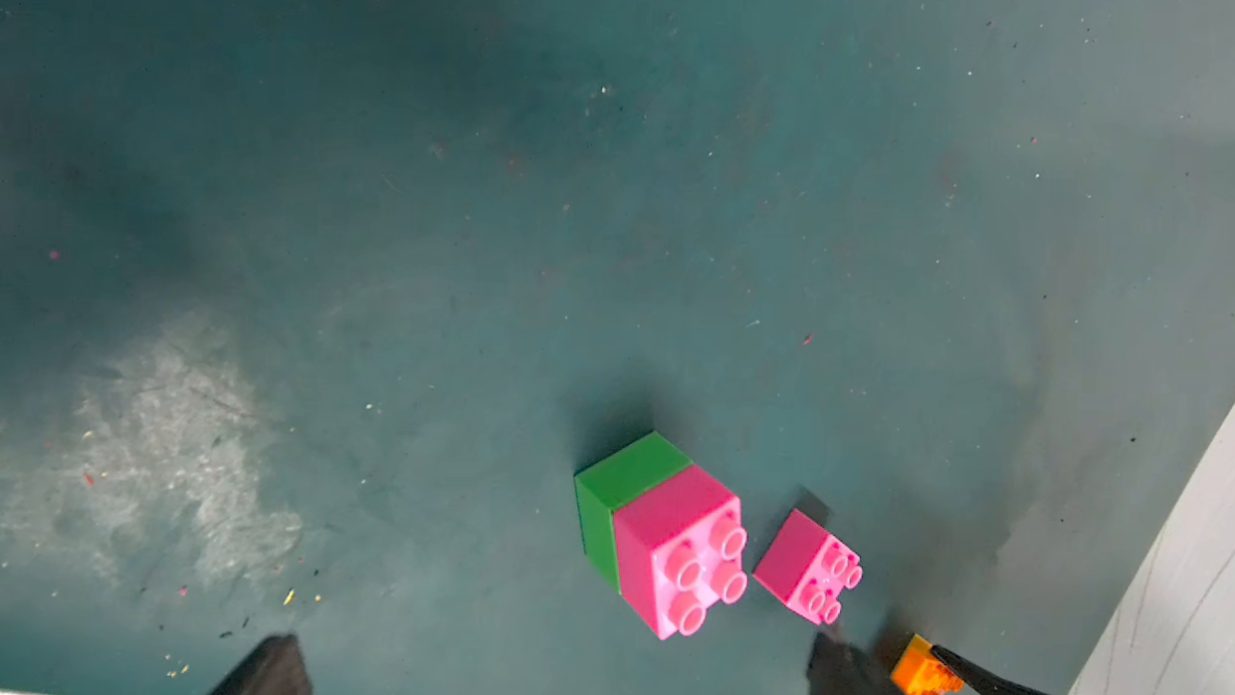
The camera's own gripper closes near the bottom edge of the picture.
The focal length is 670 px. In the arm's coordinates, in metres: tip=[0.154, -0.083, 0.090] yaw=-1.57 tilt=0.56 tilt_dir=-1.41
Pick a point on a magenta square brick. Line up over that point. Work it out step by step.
Magenta square brick: at (675, 531)
Where the gripper would land: (377, 405)
Gap right in the image ~ 0.066 m
Gap up in the image ~ -0.038 m
Image right, in the arm's axes = (cos(yaw), sin(yaw)) = (cos(-1.57), sin(-1.57)) = (0.001, -1.000)
Image up, in the arm's axes = (-sin(yaw), cos(yaw)) = (1.000, 0.001)
Move = gap right * image right + gap up * image up = 0.066 * (0.001, -1.000) + (-0.038) * (1.000, 0.001) = (-0.038, -0.066) m
New position = tip + move = (0.154, -0.083) + (-0.038, -0.066) = (0.116, -0.149) m
Length of the move = sqrt((-0.038)**2 + (-0.066)**2) = 0.076 m
Lined up to begin with (within 0.02 m)? 0.076 >= 0.02, so no
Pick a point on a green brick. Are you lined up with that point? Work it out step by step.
Green brick: at (621, 477)
Where the gripper would land: (377, 405)
Gap right in the image ~ 0.067 m
Gap up in the image ~ -0.038 m
Image right, in the arm's axes = (cos(yaw), sin(yaw)) = (cos(-1.57), sin(-1.57)) = (0.001, -1.000)
Image up, in the arm's axes = (-sin(yaw), cos(yaw)) = (1.000, 0.001)
Move = gap right * image right + gap up * image up = 0.067 * (0.001, -1.000) + (-0.038) * (1.000, 0.001) = (-0.038, -0.067) m
New position = tip + move = (0.154, -0.083) + (-0.038, -0.067) = (0.116, -0.150) m
Length of the move = sqrt((-0.038)**2 + (-0.067)**2) = 0.077 m
Lined up (within 0.02 m)? 0.077 >= 0.02, so no
